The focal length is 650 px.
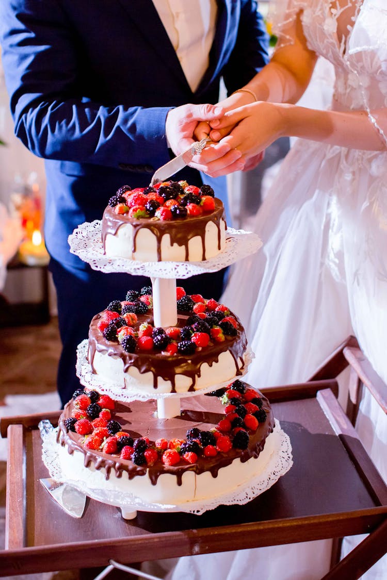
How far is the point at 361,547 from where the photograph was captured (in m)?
1.28

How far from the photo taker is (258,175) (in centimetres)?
256

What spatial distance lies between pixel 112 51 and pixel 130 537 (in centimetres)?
124

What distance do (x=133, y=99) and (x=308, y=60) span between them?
59 cm

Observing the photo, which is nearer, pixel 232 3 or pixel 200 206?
pixel 200 206

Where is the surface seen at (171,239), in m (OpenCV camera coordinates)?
(-0.04, -0.09, 1.19)

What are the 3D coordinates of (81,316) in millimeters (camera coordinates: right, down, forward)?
(-340, 81, 1965)

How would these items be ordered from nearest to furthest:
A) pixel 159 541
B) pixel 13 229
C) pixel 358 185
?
pixel 159 541
pixel 358 185
pixel 13 229

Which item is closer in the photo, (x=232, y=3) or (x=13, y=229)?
(x=232, y=3)

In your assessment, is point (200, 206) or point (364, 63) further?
point (364, 63)

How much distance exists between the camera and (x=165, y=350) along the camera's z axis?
49.7 inches

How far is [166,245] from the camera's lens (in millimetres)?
1198

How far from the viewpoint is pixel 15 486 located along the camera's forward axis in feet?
4.50

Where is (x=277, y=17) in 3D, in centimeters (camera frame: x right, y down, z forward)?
(26, -85, 203)

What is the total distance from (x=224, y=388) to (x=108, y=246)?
1.48 feet

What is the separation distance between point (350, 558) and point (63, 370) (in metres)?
1.07

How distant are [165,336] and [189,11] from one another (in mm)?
1050

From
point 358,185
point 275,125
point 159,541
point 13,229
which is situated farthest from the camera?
point 13,229

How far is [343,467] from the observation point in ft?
4.79

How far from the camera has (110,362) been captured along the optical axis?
4.21ft

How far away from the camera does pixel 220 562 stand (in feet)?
6.04

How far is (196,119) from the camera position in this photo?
1490 mm

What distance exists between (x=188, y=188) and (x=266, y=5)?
303 centimetres
